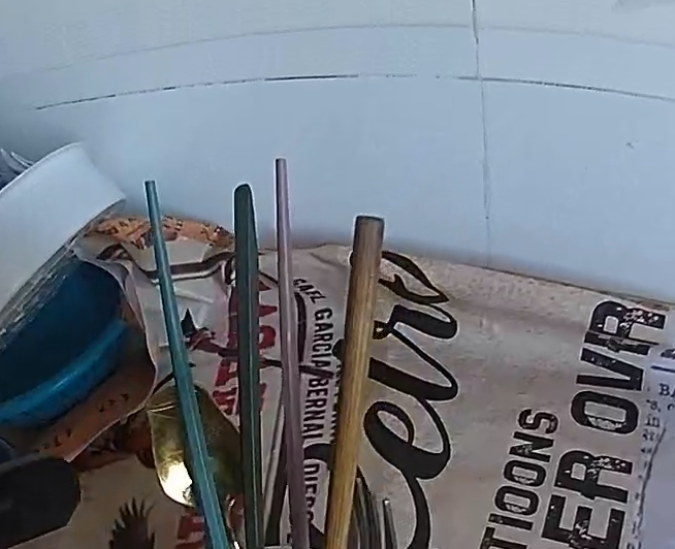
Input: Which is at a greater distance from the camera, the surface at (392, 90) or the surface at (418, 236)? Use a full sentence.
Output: When the surface at (392, 90) and the surface at (418, 236) are compared by camera distance, the farther is the surface at (418, 236).
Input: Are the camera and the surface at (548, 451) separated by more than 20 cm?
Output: Yes.
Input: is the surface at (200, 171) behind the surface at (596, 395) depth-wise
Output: Yes.
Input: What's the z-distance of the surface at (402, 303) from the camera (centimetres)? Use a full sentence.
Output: In camera coordinates, the surface at (402, 303) has a depth of 41.0 cm.
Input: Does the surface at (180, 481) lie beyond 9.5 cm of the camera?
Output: Yes.
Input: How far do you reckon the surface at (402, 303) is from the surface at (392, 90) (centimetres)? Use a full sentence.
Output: Between the surface at (402, 303) and the surface at (392, 90), the distance is 13.9 cm.
